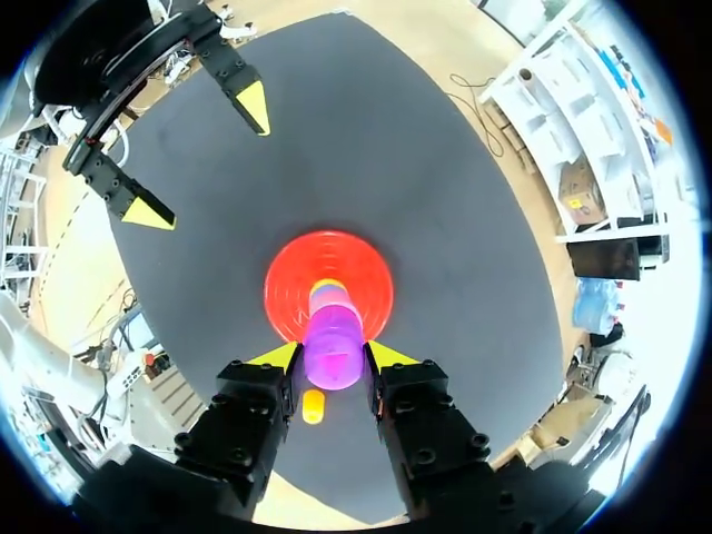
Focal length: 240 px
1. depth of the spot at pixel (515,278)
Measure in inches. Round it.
The spot at pixel (515,278) sits about 14 inches away.
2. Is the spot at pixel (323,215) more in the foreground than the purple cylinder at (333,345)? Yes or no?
no
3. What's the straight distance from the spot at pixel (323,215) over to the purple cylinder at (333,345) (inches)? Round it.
Straight line: 10 inches.
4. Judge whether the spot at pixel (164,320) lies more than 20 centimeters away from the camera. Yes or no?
yes
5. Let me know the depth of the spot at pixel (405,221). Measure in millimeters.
Approximately 327 millimeters.
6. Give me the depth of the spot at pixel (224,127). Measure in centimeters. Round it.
It's 30 centimeters away.
